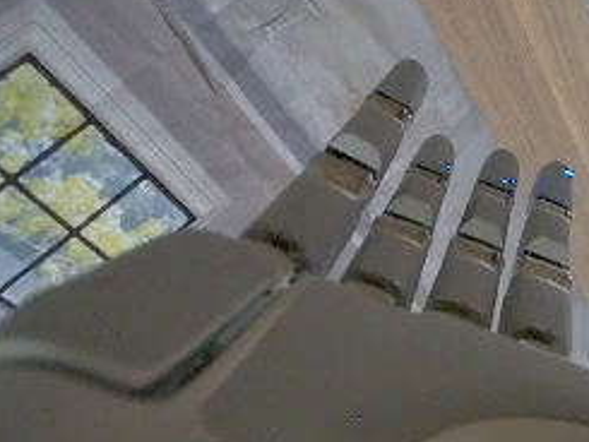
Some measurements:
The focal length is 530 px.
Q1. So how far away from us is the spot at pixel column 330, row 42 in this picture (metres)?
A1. About 0.537 metres.

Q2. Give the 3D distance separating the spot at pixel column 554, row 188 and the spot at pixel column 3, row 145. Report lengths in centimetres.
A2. About 44.5 centimetres.

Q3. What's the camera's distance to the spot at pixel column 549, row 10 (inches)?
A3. About 14.2 inches.

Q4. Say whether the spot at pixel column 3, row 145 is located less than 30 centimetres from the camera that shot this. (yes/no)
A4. No.

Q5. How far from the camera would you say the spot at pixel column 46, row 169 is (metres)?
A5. About 0.507 metres.

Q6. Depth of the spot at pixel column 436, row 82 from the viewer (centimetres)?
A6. About 58.4 centimetres.

